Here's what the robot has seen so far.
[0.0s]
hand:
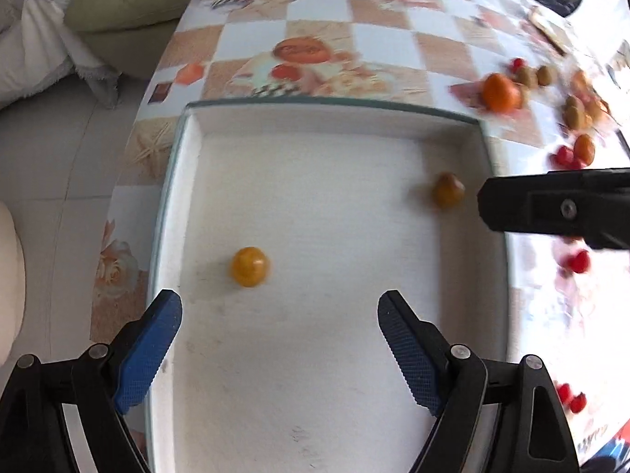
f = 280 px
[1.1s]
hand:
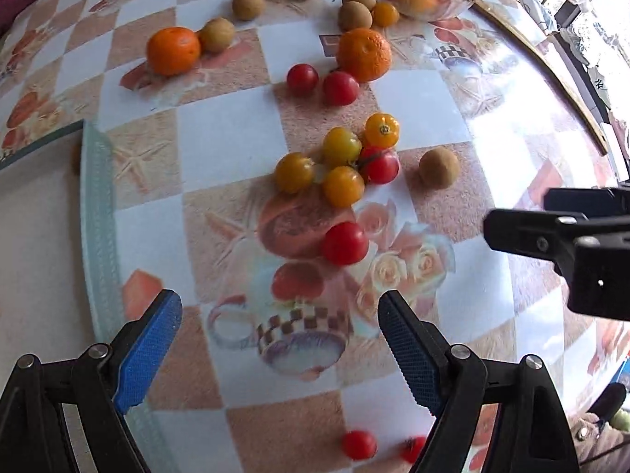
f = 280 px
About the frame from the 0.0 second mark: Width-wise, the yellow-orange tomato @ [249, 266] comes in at 0.02 meters.
